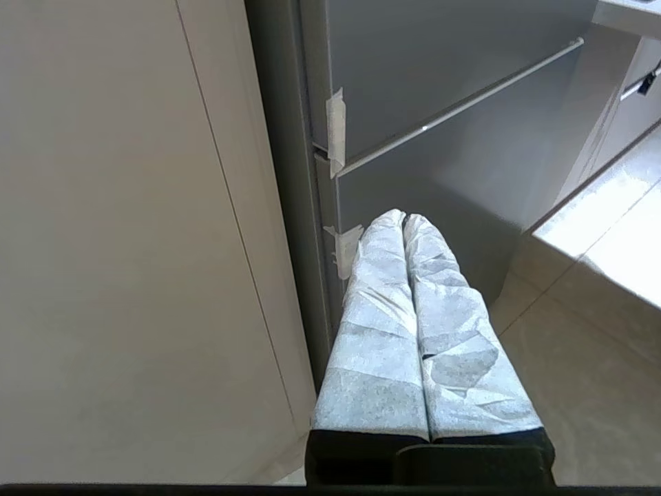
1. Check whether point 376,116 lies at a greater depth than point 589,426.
No.
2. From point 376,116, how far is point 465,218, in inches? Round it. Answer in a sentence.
The actual distance between point 376,116 and point 465,218 is close to 16 inches.
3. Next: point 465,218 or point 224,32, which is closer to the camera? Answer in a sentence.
Measured from the camera, the closer of point 465,218 and point 224,32 is point 224,32.
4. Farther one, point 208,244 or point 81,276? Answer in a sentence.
Of point 208,244 and point 81,276, the more remote from the camera is point 208,244.
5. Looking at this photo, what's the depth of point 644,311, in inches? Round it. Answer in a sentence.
Measured from the camera, point 644,311 is 50 inches away.
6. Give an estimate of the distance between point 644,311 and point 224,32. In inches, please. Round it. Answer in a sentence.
The real-world distance between point 644,311 and point 224,32 is approximately 55 inches.
